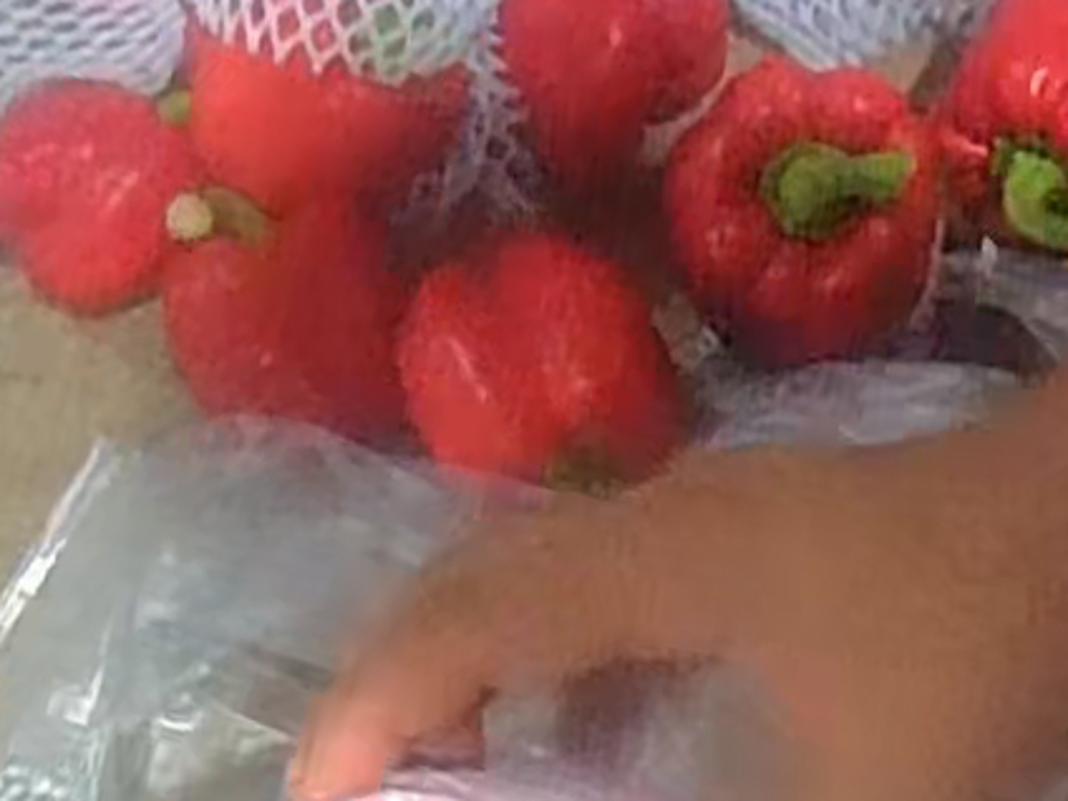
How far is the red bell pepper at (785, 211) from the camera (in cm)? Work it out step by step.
Edges: (793, 61), (793, 367)
Actual size ≈ 10.8 cm
Apparent size = 367 − 61 = 306 px
Focal length ≈ 1680 px
Depth = focal length × actual size ÷ apparent size = 1680 × 10.8 ÷ 306 = 59.3 cm
